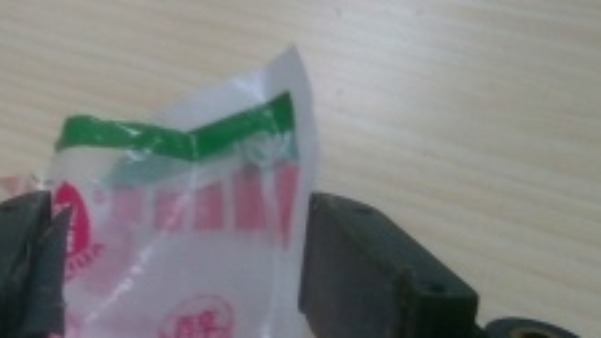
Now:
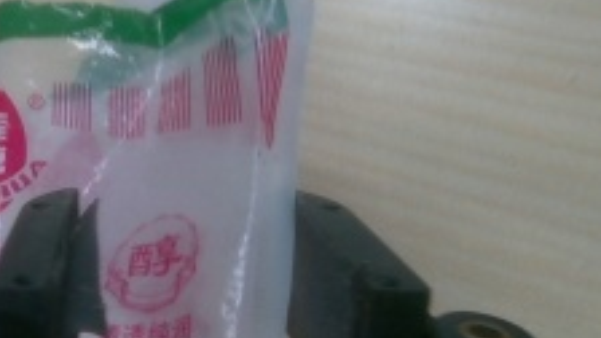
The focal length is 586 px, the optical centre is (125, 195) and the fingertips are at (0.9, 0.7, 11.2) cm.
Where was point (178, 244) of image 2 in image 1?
[216, 318]
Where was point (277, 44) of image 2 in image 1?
[291, 173]
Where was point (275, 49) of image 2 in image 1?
[288, 177]
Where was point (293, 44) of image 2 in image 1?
[303, 175]
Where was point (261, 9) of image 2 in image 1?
[277, 143]
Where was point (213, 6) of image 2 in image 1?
[239, 137]
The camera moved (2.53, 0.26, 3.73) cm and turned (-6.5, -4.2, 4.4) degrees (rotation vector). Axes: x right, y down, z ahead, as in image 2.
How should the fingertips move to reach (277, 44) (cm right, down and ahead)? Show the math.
In image 1: (291, 173)
Lens distortion: small
With the camera's turn undone = (291, 173) rotated by (6.5, 4.2, -4.4) degrees = (336, 90)
Shift in x = 336 - 277 = 59 px
Pixels from centre = 336 - 125 = 211 px
Depth = (focal length * move right - pixels from centre * move ahead) / shift = (586 * 2.53 - 211 * 3.73) / 59 = (1482.58 - 787.03) / 59 = 695.55 / 59 = 11.8 cm
Right of the camera = (x - centre x) * depth / focal length = (277 - 125) * 11.8 / 586 = 3.1 cm
Down from the camera = (y - centre y) * depth / focal length = (44 - 195) * 11.8 / 586 = -3.0 cm
From the fingertips = (right, down, depth) - fingertips = (3.1, -3.0, 11.8) - (0.9, 0.7, 11.2) = (2.2, -3.7, 0.6) cm
Between the fingers? no
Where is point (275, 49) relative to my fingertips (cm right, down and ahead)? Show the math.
In image 1: (288, 177)
Lens distortion: small
With the camera's turn undone = (288, 177) rotated by (6.5, 4.2, -4.4) degrees = (333, 94)
Shift in x = 333 - 275 = 58 px
Pixels from centre = 333 - 125 = 208 px
Depth = (focal length * move right - pixels from centre * move ahead) / shift = (586 * 2.53 - 208 * 3.73) / 58 = (1482.58 - 775.84) / 58 = 706.74 / 58 = 12.2 cm
Right of the camera = (x - centre x) * depth / focal length = (275 - 125) * 12.2 / 586 = 3.1 cm
Down from the camera = (y - centre y) * depth / focal length = (49 - 195) * 12.2 / 586 = -3.0 cm
From the fingertips = (right, down, depth) - fingertips = (3.1, -3.0, 12.2) - (0.9, 0.7, 11.2) = (2.2, -3.7, 1.0) cm
Between the fingers? no
